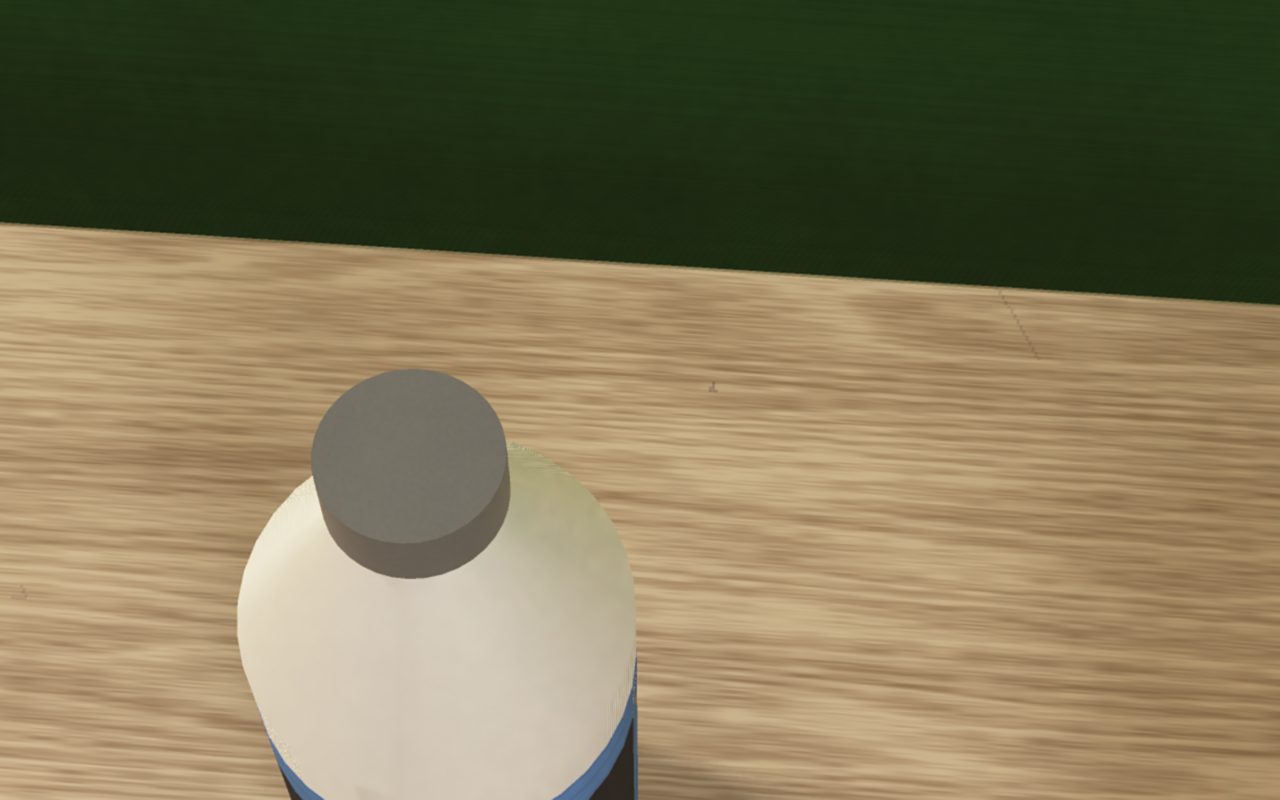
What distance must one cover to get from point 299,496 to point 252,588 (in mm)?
18

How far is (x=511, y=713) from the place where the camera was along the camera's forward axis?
0.421m

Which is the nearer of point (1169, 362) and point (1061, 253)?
point (1169, 362)

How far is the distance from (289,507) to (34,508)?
0.178 metres

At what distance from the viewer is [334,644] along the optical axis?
1.361ft

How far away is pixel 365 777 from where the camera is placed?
426 mm

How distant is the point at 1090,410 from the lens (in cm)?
61.1

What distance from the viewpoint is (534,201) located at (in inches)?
37.30

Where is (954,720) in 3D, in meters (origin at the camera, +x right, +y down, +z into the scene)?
(0.071, 0.072, 0.574)

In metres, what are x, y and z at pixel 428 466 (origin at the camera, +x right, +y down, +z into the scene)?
(-0.032, 0.010, 0.390)

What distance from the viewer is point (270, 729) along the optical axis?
0.441 meters

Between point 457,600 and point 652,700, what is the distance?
0.177 metres

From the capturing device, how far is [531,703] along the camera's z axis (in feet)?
1.385

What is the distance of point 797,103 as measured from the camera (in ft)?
2.885

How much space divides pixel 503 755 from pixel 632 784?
0.078 meters

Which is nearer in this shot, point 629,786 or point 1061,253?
point 629,786

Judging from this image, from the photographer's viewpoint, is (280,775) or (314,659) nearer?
(314,659)
